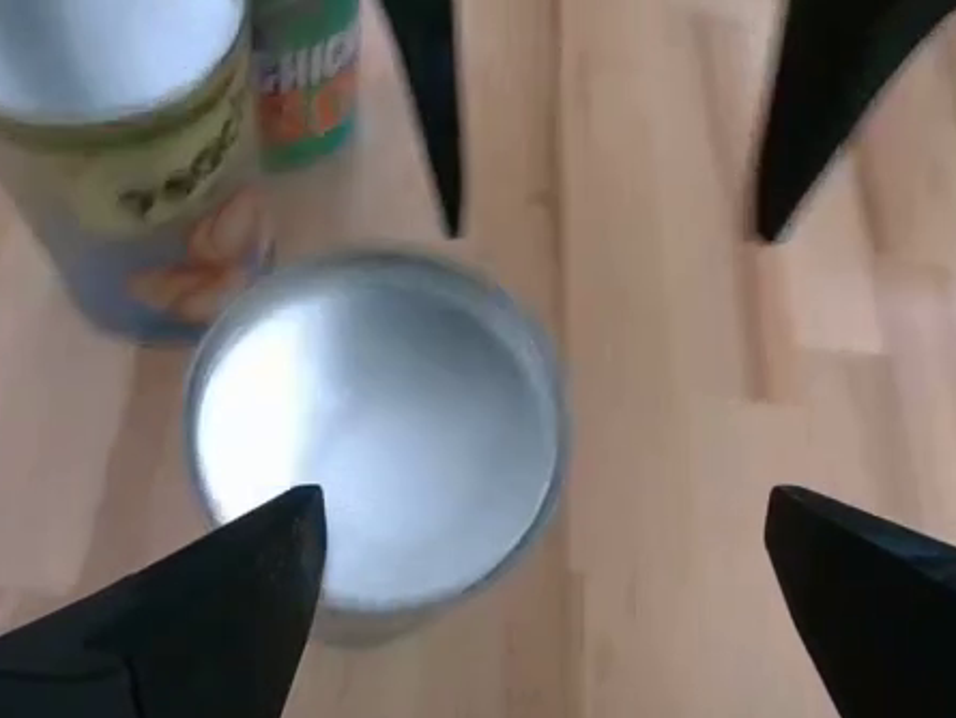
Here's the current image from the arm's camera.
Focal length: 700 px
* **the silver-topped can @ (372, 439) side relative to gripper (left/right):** Left.
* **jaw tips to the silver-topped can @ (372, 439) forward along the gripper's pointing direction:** 20mm.
